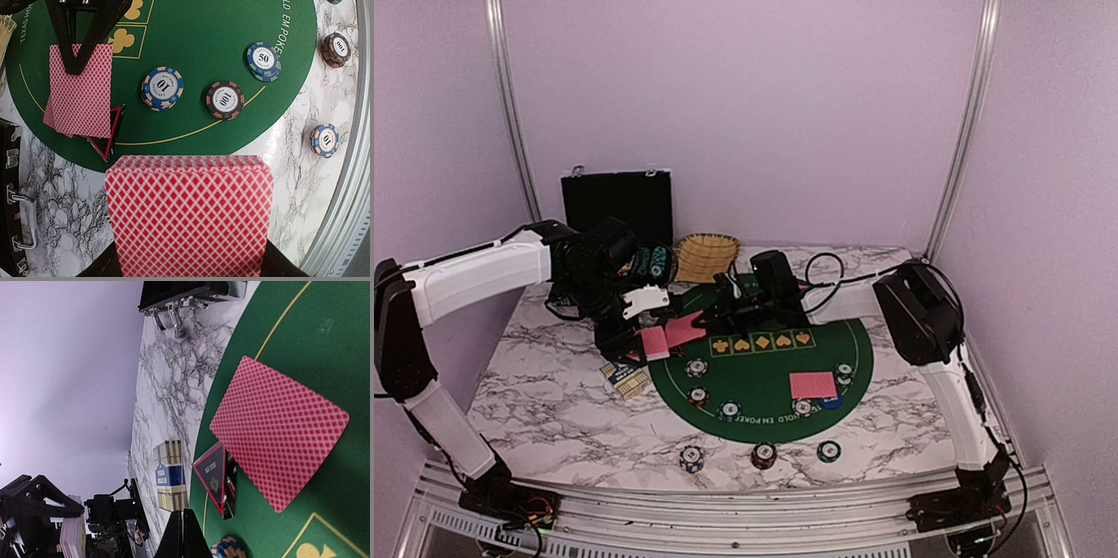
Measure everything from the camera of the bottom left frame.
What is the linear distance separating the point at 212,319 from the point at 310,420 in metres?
0.136

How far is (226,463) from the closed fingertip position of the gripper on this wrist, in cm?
6.1

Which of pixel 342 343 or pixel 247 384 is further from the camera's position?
pixel 247 384

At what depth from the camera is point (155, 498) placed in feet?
1.204

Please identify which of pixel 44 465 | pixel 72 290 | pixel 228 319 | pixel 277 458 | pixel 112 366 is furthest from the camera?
pixel 44 465

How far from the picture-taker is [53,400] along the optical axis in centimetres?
51.7

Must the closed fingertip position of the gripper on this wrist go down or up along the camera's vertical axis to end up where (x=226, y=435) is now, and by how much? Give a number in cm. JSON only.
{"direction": "up", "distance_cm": 3.9}

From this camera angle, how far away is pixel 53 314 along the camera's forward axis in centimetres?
40.4

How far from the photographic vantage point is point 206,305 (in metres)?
0.168

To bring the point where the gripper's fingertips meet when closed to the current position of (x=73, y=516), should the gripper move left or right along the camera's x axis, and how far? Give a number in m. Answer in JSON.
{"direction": "left", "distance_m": 0.111}

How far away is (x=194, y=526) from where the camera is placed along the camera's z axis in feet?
0.249

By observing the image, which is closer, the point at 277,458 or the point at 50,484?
the point at 277,458

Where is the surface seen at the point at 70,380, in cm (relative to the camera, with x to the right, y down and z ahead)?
(-31.7, -10.8, 50.8)

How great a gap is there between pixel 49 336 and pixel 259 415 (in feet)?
1.821

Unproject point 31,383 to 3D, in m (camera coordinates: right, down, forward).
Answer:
(-0.436, -0.102, 0.466)

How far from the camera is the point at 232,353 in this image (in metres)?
0.148

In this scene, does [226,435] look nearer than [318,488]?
No

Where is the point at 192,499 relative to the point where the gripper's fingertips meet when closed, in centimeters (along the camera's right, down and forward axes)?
(1.3, 4.0, 11.8)

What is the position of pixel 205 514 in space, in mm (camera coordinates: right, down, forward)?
(25, 96, 184)

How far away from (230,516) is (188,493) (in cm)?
9.2

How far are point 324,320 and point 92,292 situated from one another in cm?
53.5

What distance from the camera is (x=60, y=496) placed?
18.4 cm

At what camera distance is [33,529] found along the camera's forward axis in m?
0.171

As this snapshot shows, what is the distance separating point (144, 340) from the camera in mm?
460

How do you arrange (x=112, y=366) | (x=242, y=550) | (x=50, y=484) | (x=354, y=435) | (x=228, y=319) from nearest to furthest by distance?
1. (x=354, y=435)
2. (x=242, y=550)
3. (x=228, y=319)
4. (x=50, y=484)
5. (x=112, y=366)

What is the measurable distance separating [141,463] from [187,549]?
0.447m

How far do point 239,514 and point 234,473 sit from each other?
0.033 metres
